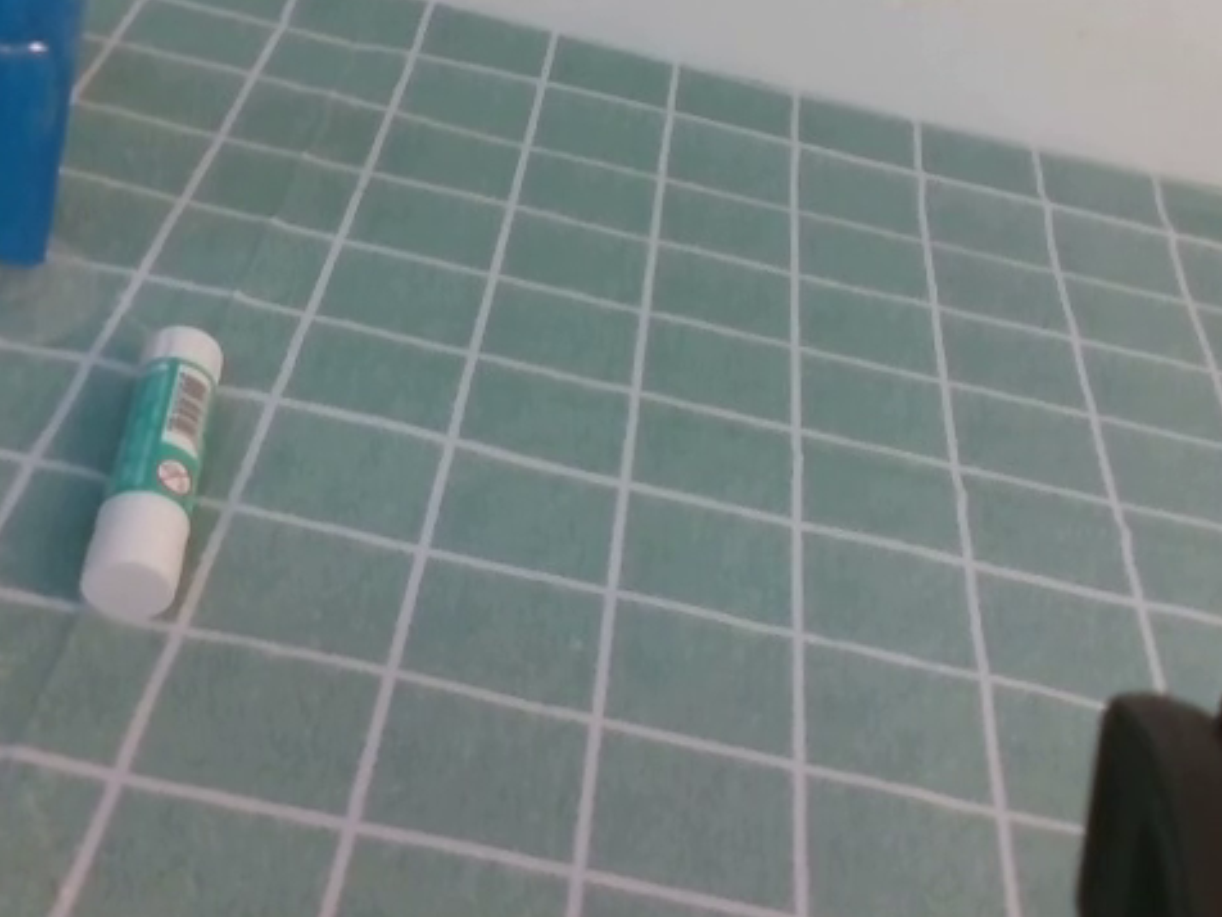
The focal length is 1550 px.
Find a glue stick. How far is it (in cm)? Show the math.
Position in the image: (139, 538)
Opposite edges: (117, 463), (197, 483)
Apparent size = sqrt((197 - 117)^2 + (483 - 463)^2) = 82 px
Physical size: about 1.8 cm
Depth = focal length * physical size / apparent size = 1550 * 1.8 / 82 = 34.0 cm
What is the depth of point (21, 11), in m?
0.352
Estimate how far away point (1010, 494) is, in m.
0.457
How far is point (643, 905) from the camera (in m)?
0.327
